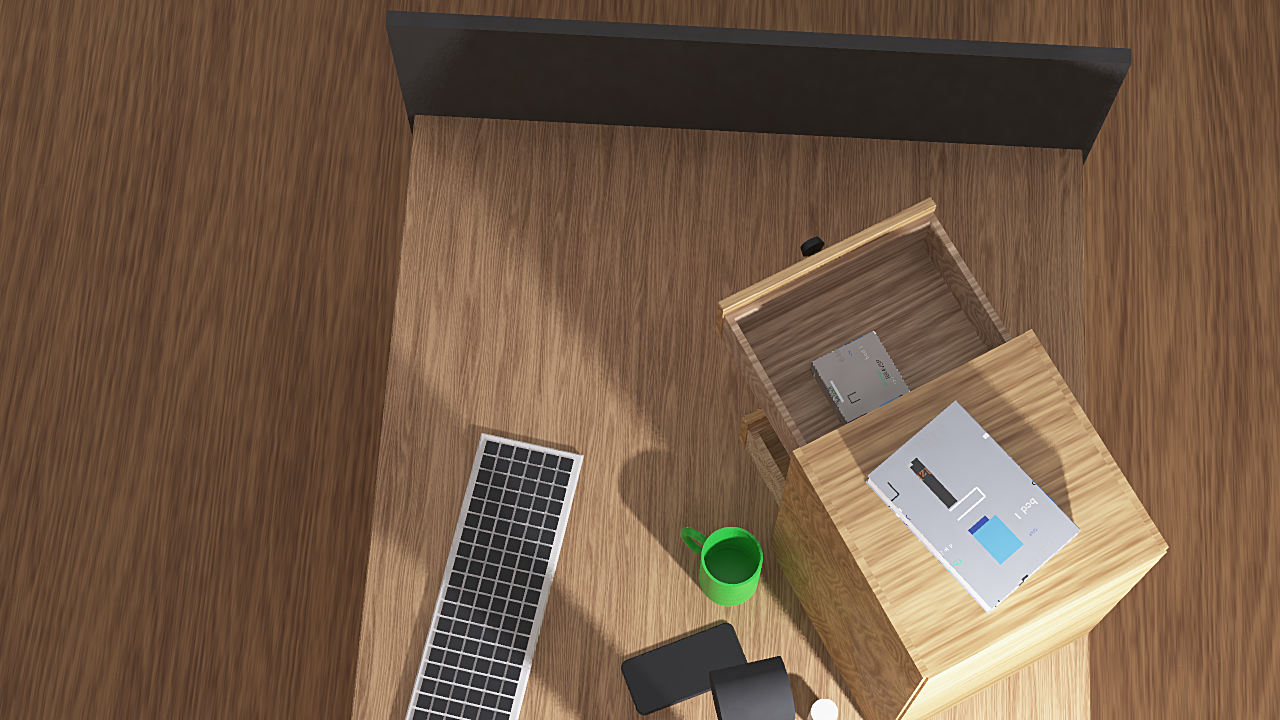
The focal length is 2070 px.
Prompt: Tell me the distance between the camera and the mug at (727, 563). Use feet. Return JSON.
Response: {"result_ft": 8.3}

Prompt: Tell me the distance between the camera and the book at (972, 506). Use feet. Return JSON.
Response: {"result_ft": 6.9}

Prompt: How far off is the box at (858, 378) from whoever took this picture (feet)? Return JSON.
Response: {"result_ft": 7.4}

